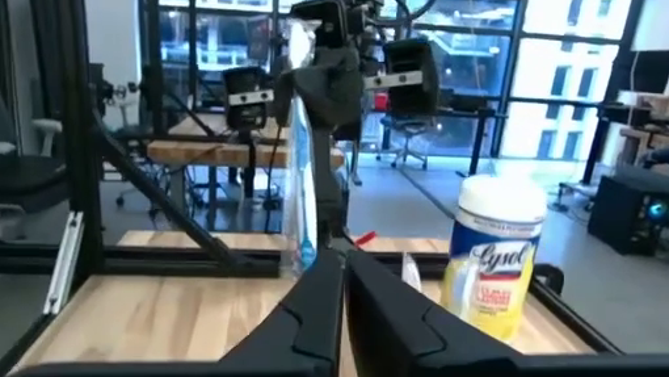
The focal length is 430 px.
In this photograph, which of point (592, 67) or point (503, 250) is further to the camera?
point (592, 67)

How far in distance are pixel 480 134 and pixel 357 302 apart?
15.781ft

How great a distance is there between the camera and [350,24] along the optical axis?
0.35m

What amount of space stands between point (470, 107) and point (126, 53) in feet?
10.90

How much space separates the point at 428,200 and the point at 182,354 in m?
3.42

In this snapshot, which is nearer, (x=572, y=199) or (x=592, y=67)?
(x=572, y=199)

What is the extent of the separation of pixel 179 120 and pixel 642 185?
9.878 feet

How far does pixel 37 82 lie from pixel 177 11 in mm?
1222

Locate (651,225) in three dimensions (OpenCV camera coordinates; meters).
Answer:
(2.138, 0.251, 2.999)

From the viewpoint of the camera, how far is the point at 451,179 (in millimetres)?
4490

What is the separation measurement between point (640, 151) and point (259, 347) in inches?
167.80

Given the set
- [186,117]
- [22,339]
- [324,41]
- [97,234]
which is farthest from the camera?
[186,117]

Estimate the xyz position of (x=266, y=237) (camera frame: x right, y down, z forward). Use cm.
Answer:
(-13.5, 9.7, 84.6)

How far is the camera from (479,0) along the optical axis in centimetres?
456.5

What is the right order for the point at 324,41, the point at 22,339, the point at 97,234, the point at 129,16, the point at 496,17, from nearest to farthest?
the point at 324,41 < the point at 22,339 < the point at 97,234 < the point at 129,16 < the point at 496,17

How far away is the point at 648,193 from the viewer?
2931mm

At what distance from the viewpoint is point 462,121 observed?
4.72 metres

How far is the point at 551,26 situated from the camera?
4712mm

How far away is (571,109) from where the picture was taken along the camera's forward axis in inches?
192.89

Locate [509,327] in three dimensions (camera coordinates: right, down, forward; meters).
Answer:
(0.228, 0.182, 0.567)

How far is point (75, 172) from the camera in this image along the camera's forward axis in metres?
0.60

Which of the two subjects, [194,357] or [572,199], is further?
[572,199]

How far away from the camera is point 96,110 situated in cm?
59.9
